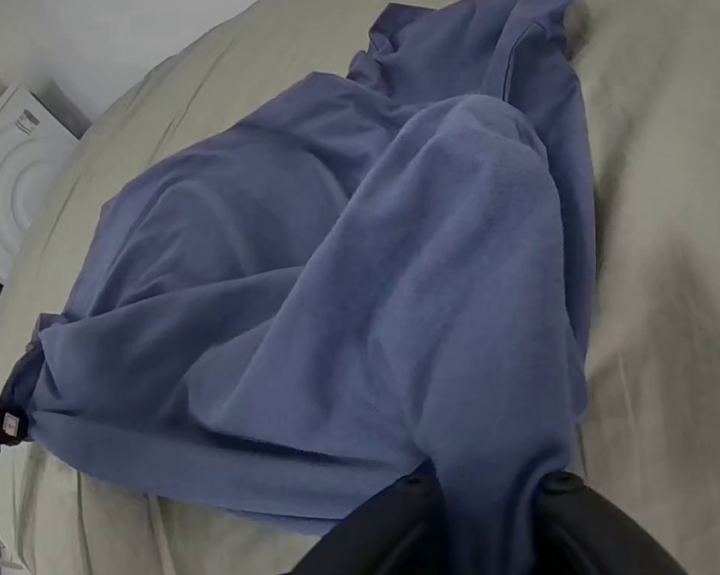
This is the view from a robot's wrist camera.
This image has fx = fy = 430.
pixel <573, 216>-pixel <585, 98> closer to camera = Pixel <573, 216>.
pixel <348, 2> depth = 0.47 meters.
pixel <674, 284> observed depth = 0.13 meters.
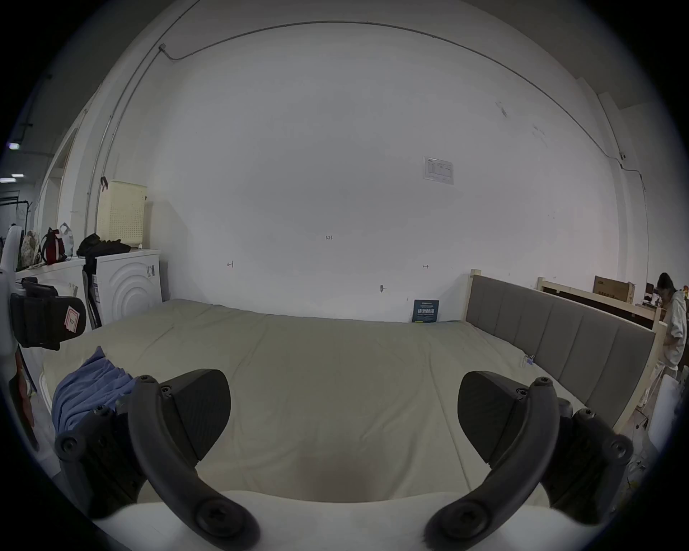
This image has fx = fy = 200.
pixel <398, 436>-pixel <346, 156> closer to camera = Pixel <398, 436>.
pixel <440, 324> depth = 1.10 meters.
pixel <450, 337> observed depth = 0.90 meters.
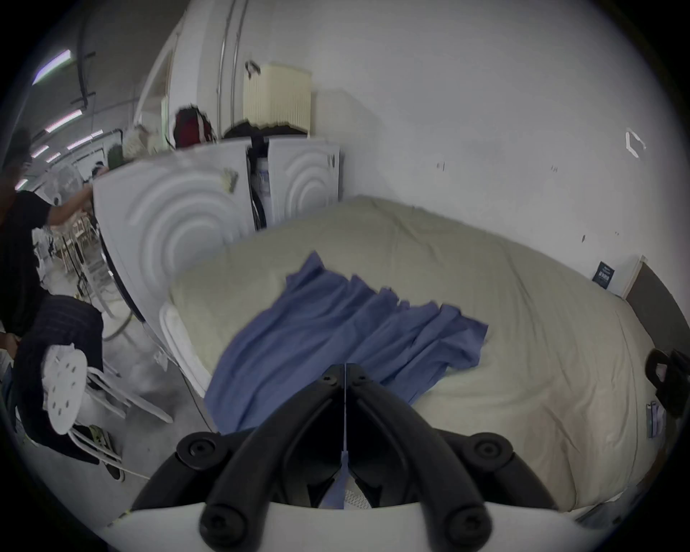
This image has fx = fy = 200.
pixel <319, 149>-pixel <238, 390> closer to camera = Pixel <238, 390>.
pixel <381, 341> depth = 0.30 meters.
pixel <419, 406> observed depth = 0.23 meters.
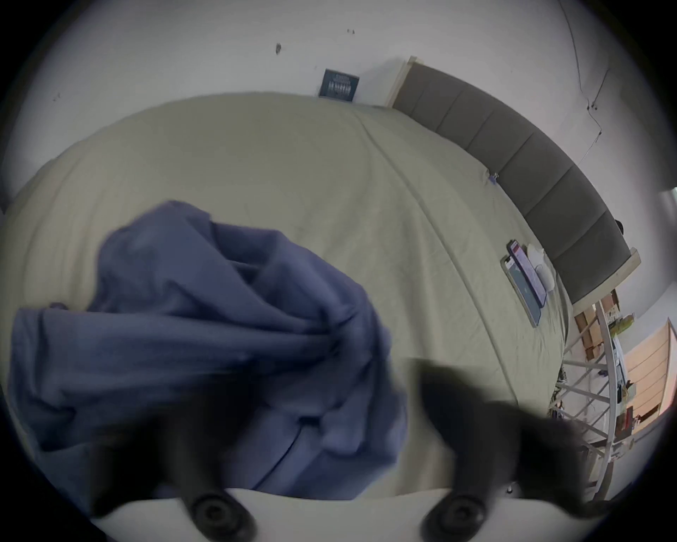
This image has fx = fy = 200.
pixel <272, 202>-pixel <481, 260> closer to camera = Pixel <272, 202>.
pixel <432, 133> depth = 0.64 meters.
pixel <221, 197> observed depth = 0.18 meters.
